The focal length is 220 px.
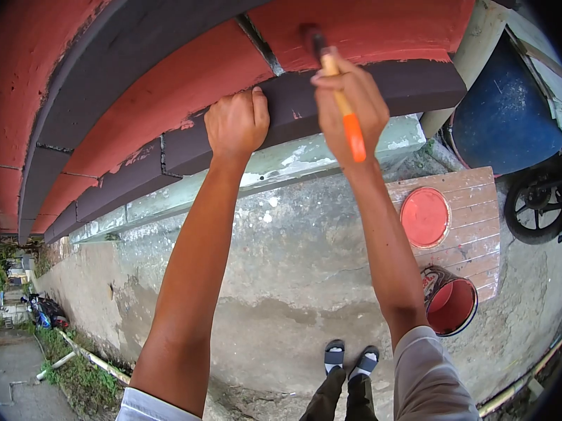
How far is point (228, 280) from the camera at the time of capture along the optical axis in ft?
4.080

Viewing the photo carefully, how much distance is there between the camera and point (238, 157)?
29.9cm

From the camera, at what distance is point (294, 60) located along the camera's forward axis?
28.0 centimetres

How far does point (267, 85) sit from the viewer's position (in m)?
0.323

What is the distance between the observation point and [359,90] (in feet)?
0.596

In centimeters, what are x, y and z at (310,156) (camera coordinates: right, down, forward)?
(8.3, -14.9, 58.4)

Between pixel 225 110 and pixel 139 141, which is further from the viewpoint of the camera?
pixel 139 141

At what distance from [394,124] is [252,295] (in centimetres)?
110.9

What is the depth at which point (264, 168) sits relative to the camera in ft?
2.038

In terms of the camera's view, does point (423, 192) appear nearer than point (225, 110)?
No

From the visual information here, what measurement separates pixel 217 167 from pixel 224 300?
1.182 m

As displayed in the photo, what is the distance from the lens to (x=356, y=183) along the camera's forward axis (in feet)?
0.872

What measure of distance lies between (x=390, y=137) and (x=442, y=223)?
0.975 ft

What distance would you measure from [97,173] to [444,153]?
1.439m

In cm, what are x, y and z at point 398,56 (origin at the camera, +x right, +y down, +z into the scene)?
(20.2, -25.5, 25.0)

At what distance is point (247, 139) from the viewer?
0.301m

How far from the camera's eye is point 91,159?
0.397m

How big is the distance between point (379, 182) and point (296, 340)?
3.705 feet

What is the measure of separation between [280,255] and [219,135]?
0.913 metres

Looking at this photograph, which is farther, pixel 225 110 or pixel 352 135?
pixel 225 110

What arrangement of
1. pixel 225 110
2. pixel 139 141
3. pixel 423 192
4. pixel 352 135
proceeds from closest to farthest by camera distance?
pixel 352 135 → pixel 225 110 → pixel 139 141 → pixel 423 192

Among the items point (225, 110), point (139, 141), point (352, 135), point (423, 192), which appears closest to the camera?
point (352, 135)

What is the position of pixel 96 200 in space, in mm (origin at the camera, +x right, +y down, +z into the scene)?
(-609, -34, 519)
